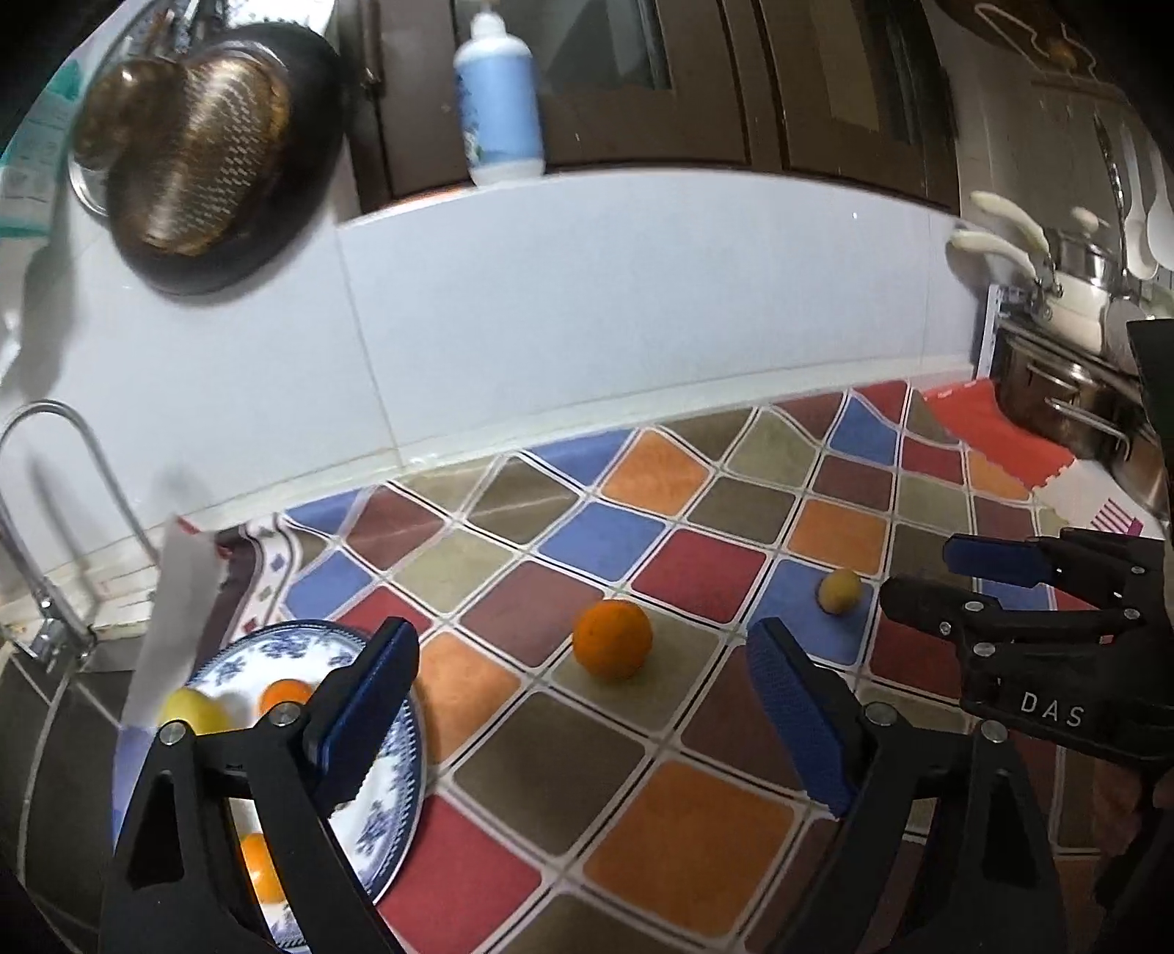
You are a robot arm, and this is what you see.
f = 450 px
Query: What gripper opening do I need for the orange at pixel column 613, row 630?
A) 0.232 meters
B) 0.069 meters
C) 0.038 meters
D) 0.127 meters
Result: C) 0.038 meters
